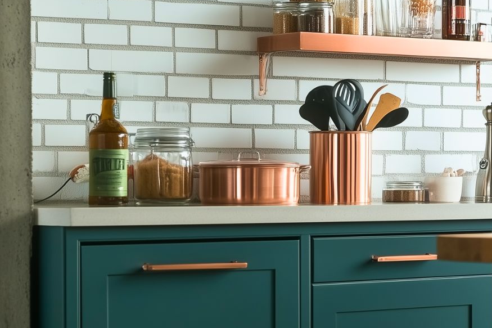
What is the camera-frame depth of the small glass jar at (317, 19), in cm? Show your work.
Edges: (297, 17), (333, 17)
Actual size across the line of sight: about 11.2 cm
Size in the image = 333 - 297 = 36 px
Focal length: about 1300 px
Depth = focal length * actual size / size in the image = 1300 * 11.2 / 36 = 404.4 cm
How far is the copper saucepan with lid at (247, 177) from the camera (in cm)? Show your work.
Edges: (198, 173), (307, 173)
Actual size across the line of sight: about 30.4 cm
Size in the image = 307 - 198 = 109 px
Depth = focal length * actual size / size in the image = 1300 * 30.4 / 109 = 362.6 cm
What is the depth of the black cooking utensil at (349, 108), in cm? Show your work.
Edges: (342, 79), (354, 130)
Actual size across the line of sight: about 16.0 cm
Size in the image = sqrt((354 - 342)^2 + (130 - 79)^2) = 52 px
Depth = focal length * actual size / size in the image = 1300 * 16.0 / 52 = 400.0 cm
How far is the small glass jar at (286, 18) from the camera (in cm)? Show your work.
Edges: (285, 1), (285, 33)
Actual size across the line of sight: about 9.8 cm
Size in the image = 33 - 1 = 32 px
Depth = focal length * actual size / size in the image = 1300 * 9.8 / 32 = 398.1 cm
